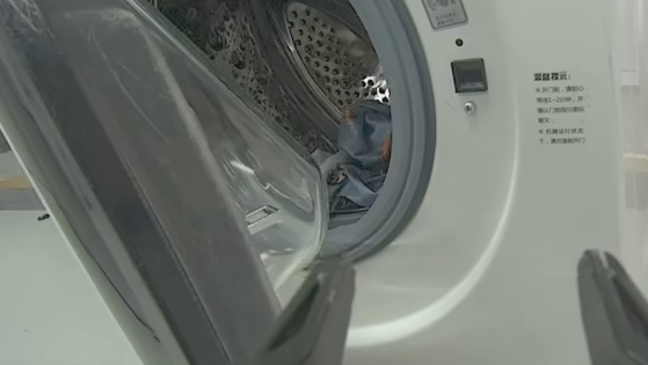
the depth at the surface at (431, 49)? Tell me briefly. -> Around 38 cm.
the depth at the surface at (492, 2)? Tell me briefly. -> Around 33 cm.
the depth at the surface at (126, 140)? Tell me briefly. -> Around 21 cm.
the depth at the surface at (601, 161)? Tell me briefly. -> Around 33 cm.
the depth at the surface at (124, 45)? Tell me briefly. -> Around 21 cm.
